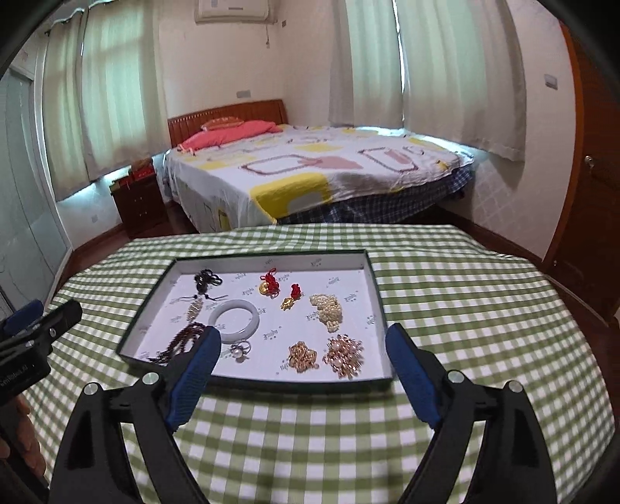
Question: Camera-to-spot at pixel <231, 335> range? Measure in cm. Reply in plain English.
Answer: I'd say 27.5 cm.

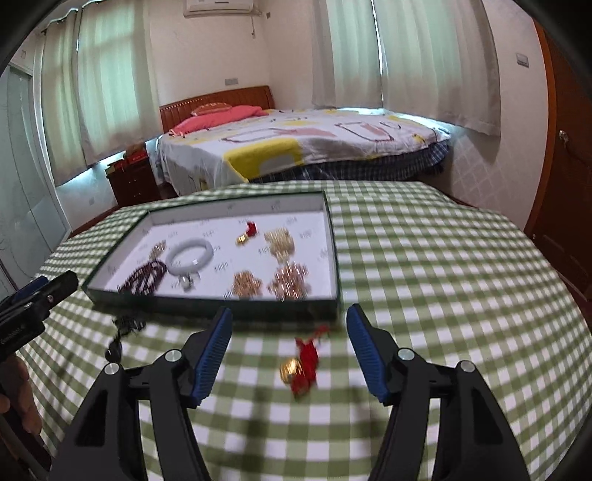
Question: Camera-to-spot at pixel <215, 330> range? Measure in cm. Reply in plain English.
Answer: I'd say 9.3 cm.

